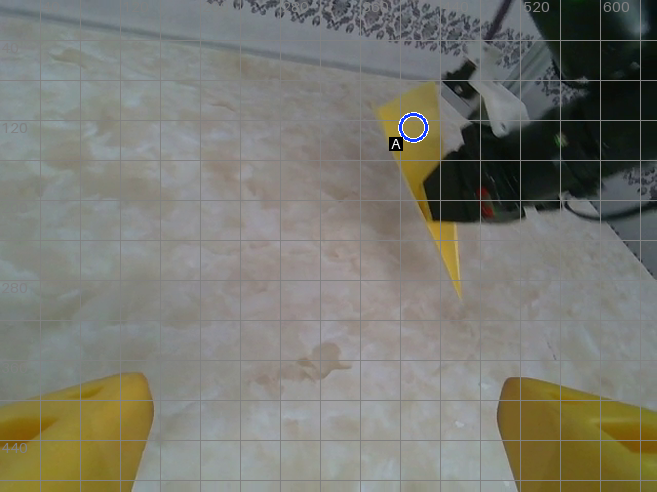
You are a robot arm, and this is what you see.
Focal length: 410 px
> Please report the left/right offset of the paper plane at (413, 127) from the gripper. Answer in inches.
right: 3.1
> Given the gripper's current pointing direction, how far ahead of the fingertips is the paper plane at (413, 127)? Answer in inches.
11.8
